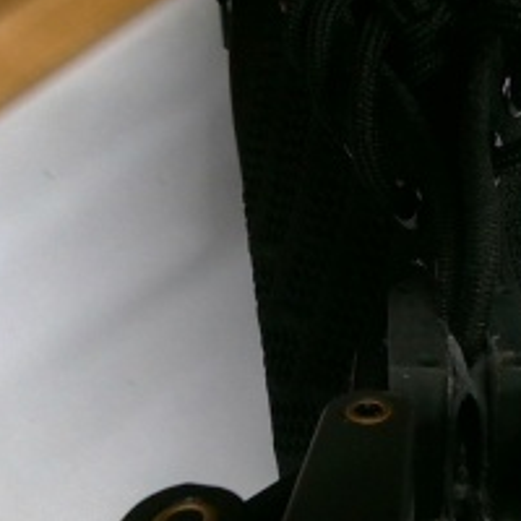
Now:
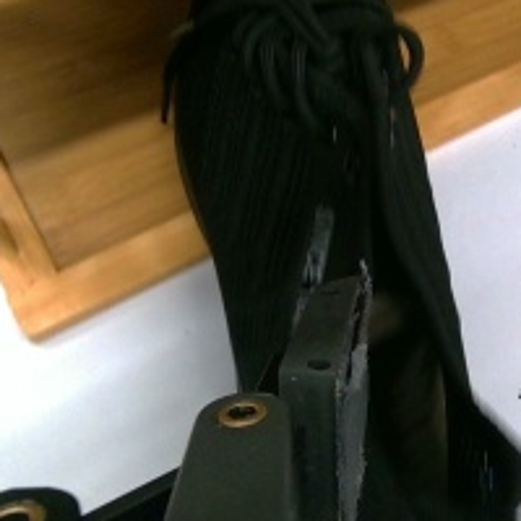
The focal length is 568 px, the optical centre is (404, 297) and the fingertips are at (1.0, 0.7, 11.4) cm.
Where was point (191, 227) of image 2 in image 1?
[17, 32]
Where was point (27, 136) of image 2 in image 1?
out of view
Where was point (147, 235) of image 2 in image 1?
out of view
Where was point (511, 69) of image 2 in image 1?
out of view
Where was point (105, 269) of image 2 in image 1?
out of view
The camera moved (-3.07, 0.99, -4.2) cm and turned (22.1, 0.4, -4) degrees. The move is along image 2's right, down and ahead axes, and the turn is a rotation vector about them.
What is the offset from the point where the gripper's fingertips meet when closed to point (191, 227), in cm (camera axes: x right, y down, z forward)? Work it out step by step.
Match in image 1: (17, 32)
Lens distortion: small
Without the rotation = (17, 32) rotated by (-22.1, -0.4, 4) degrees = (61, 244)
Shift in x = 61 - 191 = -130 px
Pixels from centre = 61 - 404 = -343 px
Depth = (focal length * move right - pixels from centre * move ahead) / shift = (568 * (-3.07) - (-343) * (-4.2)) / (-130) = (-1743.76 - 1440.6) / (-130) = -3184.36 / (-130) = 24.5 cm
Right of the camera = (x - centre x) * depth / focal length = (191 - 404) * 24.5 / 568 = -9.2 cm
Down from the camera = (y - centre y) * depth / focal length = (227 - 297) * 24.5 / 568 = -3.0 cm
Offset = (right, down, depth) - fingertips = (-9.2, -3.0, 24.5) - (1.0, 0.7, 11.4) = (-10.2, -3.7, 13.1) cm
Between the fingers? no
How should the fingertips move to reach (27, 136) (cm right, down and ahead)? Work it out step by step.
Match in image 1: out of view, so can't triangulate
Depth by eye ≈ 25.3 cm
Right of the camera ≈ -17.0 cm
Down from the camera ≈ -7.3 cm
Offset = (right, down, depth) - fingertips = (-17.0, -7.3, 25.3) - (1.0, 0.7, 11.4) = (-18.0, -8.0, 13.9) cm
Between the fingers? no
